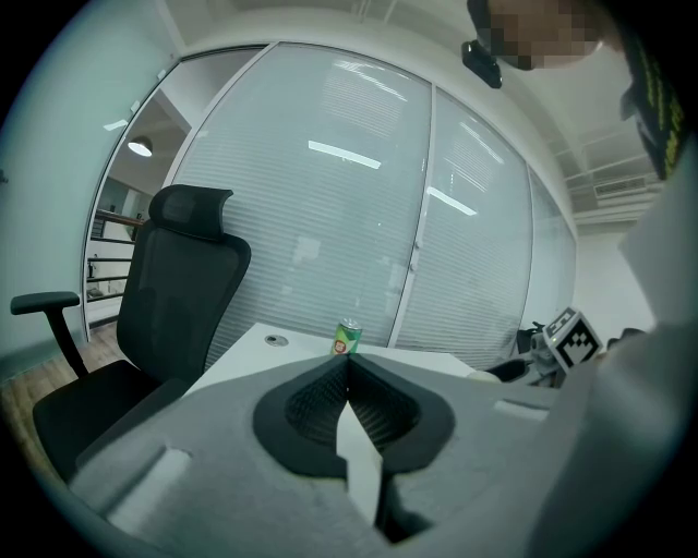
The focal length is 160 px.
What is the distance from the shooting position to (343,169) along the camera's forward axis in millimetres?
575

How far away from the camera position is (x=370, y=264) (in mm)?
618

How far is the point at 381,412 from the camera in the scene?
6.6 centimetres

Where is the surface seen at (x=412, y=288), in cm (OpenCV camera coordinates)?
(26.3, 4.5, 65.2)

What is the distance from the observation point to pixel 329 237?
1.919 feet

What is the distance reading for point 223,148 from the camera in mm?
471

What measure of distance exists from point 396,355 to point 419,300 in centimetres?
25.8

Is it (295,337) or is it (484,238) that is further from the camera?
(484,238)

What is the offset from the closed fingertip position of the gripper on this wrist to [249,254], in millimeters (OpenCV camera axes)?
(-290, -118, 311)

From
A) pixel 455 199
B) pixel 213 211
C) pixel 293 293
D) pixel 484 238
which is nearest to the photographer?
pixel 213 211

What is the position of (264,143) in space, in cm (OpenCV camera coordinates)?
(-33.8, -53.7, 50.6)

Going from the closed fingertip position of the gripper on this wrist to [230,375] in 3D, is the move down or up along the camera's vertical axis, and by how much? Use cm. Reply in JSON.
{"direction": "down", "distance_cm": 12.4}

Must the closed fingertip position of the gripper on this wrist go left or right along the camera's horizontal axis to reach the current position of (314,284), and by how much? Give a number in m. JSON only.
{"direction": "left", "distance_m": 0.132}

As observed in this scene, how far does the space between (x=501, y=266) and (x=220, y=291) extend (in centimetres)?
132.1

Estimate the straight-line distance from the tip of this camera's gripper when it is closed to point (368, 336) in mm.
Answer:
559

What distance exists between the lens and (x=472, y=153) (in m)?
0.70

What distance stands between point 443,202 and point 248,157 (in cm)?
85.6

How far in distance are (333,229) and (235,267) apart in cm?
34.9

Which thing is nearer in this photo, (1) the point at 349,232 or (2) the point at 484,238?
(1) the point at 349,232

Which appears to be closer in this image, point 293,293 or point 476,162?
point 293,293

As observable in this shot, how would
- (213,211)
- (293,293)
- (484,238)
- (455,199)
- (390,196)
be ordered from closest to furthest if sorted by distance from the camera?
(213,211) → (293,293) → (390,196) → (455,199) → (484,238)

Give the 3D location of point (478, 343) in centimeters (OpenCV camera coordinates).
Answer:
(74.7, 38.6, 77.1)

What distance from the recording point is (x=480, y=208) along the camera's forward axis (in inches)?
28.22

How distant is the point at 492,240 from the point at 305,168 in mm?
1014

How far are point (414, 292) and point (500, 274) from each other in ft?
2.09

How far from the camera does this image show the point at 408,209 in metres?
0.63

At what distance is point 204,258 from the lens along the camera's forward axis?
388 millimetres
